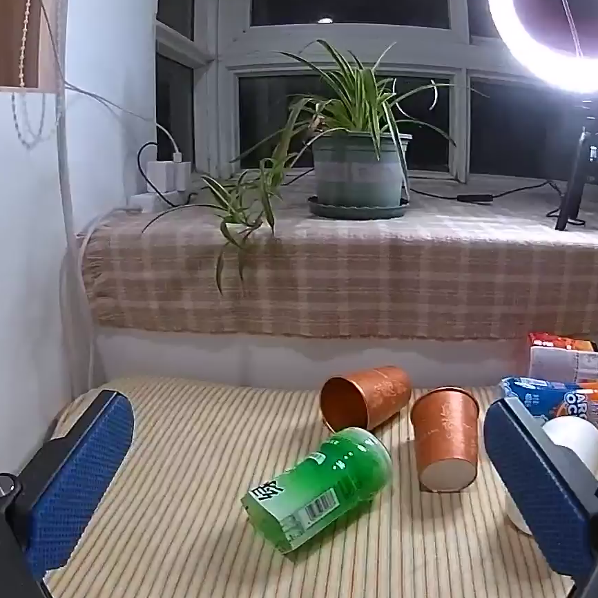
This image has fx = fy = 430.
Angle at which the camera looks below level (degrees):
21
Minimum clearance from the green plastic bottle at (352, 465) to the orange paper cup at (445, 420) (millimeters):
30
